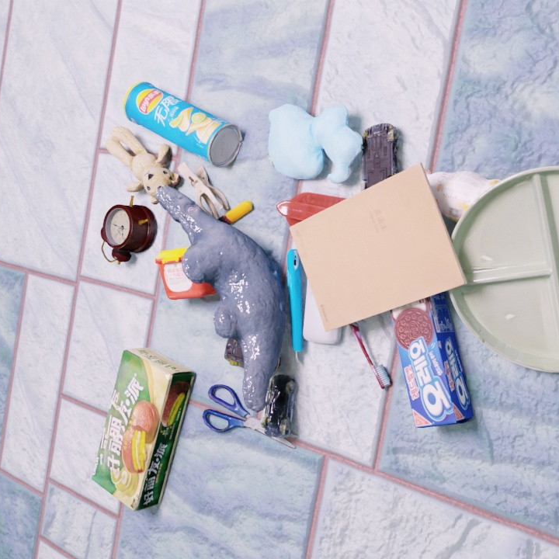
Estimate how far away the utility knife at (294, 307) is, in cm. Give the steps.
Opposite edges: (293, 248), (295, 352)
Physical span across the view ≈ 14.8 cm
Apparent span = √((295 - 293)² + (352 - 248)²) = 104 px
Focal length ≈ 710 px
Distance = focal length · physical span / apparent span = 710 · 14.8 / 104 = 101.0 cm
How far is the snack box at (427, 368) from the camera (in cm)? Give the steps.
Opposite edges: (418, 301), (446, 425)
Physical span across the view ≈ 15.7 cm
Apparent span = √((446 - 418)² + (425 - 301)²) = 127 px
Distance = focal length · physical span / apparent span = 710 · 15.7 / 127 = 87.8 cm
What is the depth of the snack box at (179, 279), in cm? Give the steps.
Opposite edges: (176, 248), (193, 298)
Physical span across the view ≈ 8.2 cm
Apparent span = √((193 - 176)² + (298 - 248)²) = 53 px
Distance = focal length · physical span / apparent span = 710 · 8.2 / 53 = 109.8 cm
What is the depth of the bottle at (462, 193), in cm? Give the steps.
Opposite edges: (428, 181), (499, 181)
Physical span across the view ≈ 8.5 cm
Apparent span = 499 - 428 = 71 px
Distance = focal length · physical span / apparent span = 710 · 8.5 / 71 = 85.0 cm
